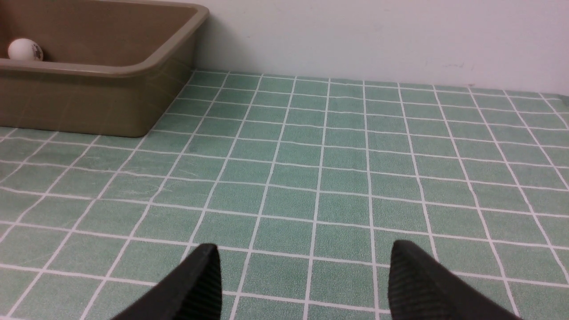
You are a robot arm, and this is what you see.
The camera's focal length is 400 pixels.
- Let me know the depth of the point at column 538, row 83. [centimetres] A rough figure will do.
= 57
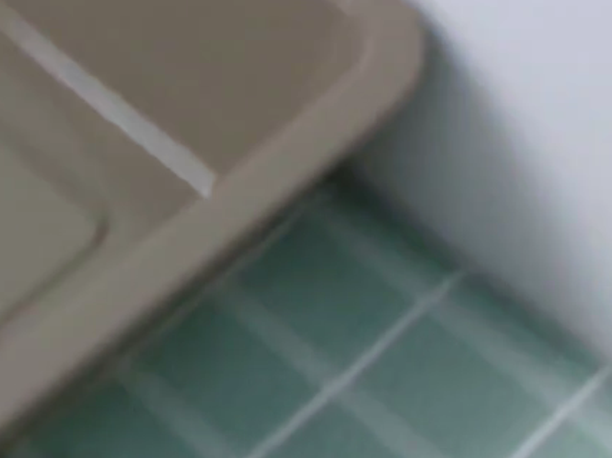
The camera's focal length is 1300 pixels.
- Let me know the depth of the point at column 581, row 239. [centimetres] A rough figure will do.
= 35
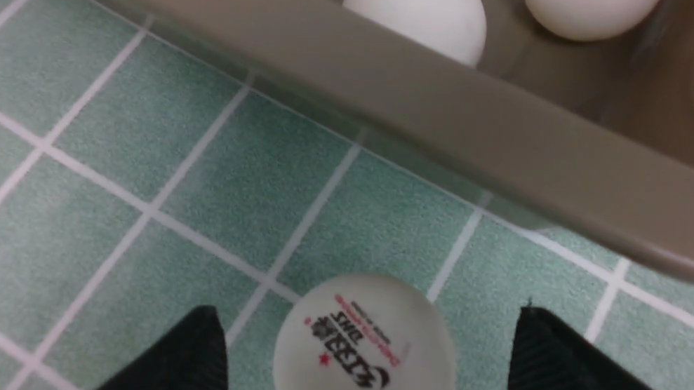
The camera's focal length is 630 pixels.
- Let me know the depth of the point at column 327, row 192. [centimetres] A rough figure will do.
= 18
